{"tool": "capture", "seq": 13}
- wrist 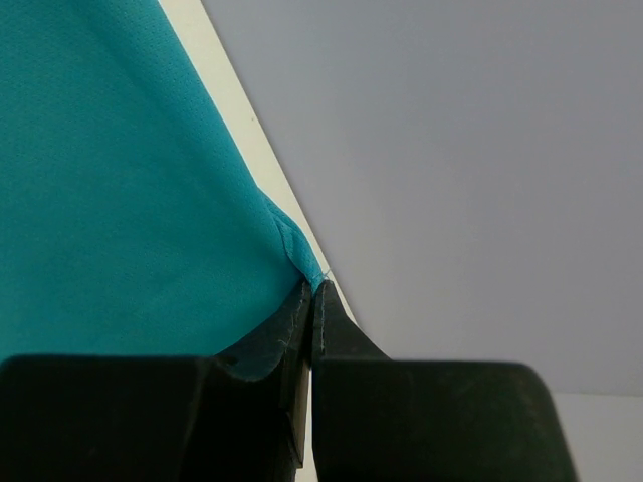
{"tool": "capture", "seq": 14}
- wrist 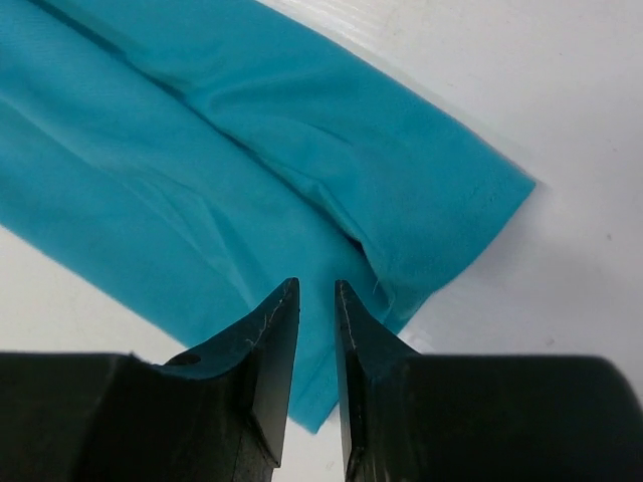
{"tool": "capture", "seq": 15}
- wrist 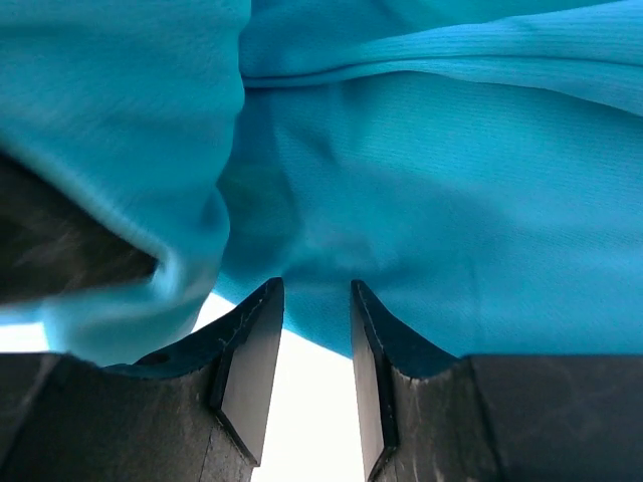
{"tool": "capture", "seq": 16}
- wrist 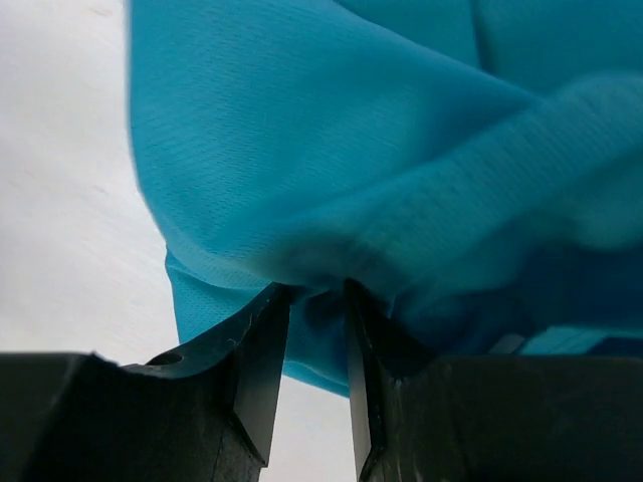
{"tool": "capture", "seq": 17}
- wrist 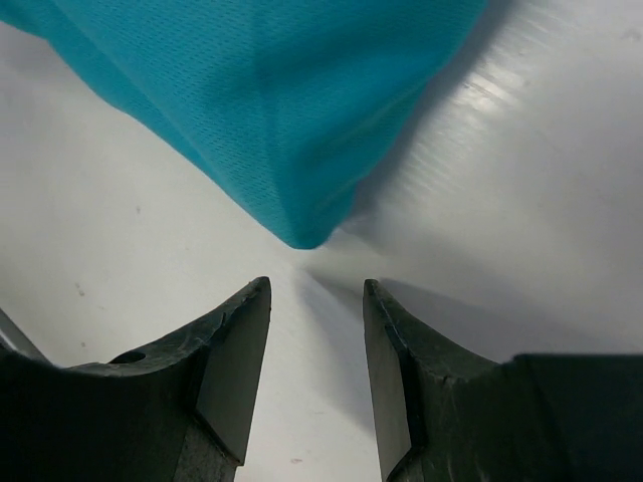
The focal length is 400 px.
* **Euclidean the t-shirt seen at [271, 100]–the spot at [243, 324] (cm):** 5.9
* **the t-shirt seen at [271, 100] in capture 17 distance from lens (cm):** 10.0
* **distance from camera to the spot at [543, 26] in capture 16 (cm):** 10.4
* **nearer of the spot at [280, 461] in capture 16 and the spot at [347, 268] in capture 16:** spot at [347, 268] in capture 16
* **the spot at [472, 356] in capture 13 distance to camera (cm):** 40.0
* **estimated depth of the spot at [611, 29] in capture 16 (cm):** 10.1
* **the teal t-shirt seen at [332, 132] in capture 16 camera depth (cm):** 11.8
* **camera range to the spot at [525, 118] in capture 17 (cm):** 11.8
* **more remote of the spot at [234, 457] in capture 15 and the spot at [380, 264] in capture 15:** spot at [380, 264] in capture 15
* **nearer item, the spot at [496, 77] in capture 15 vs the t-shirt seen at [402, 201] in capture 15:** spot at [496, 77] in capture 15
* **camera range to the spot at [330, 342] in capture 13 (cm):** 8.6
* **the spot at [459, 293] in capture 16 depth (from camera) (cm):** 13.0
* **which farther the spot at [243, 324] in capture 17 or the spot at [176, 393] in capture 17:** spot at [243, 324] in capture 17
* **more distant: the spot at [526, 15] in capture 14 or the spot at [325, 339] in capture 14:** spot at [325, 339] in capture 14
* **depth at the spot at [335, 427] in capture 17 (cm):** 18.2
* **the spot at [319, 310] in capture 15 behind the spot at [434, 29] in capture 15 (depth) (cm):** 5.3
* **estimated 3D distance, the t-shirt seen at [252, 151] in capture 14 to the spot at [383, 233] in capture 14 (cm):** 7.1
